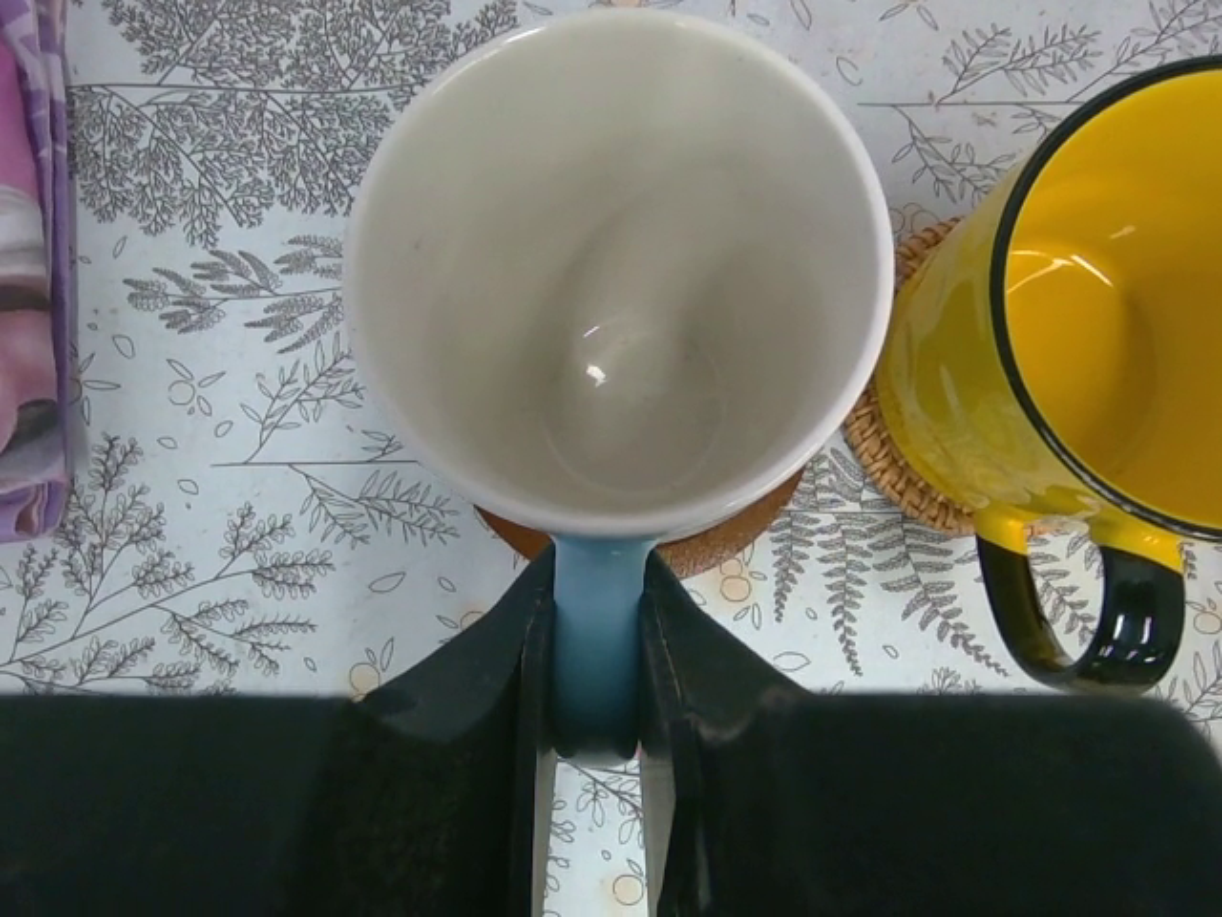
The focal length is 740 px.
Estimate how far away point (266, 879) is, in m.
0.029
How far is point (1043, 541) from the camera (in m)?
0.218
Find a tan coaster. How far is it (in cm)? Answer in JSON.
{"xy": [694, 554], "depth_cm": 21.0}
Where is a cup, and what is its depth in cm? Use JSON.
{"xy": [617, 262], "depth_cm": 15.7}
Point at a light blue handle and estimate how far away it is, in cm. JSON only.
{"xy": [600, 574], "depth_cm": 11.5}
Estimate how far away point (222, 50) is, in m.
0.234
